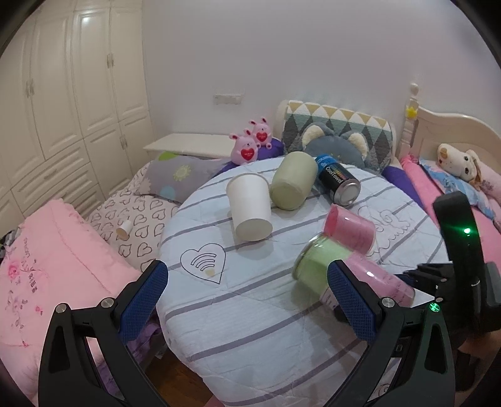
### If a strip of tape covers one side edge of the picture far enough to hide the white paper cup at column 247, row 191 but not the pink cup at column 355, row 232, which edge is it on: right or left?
left

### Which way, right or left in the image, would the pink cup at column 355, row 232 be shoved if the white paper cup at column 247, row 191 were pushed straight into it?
right

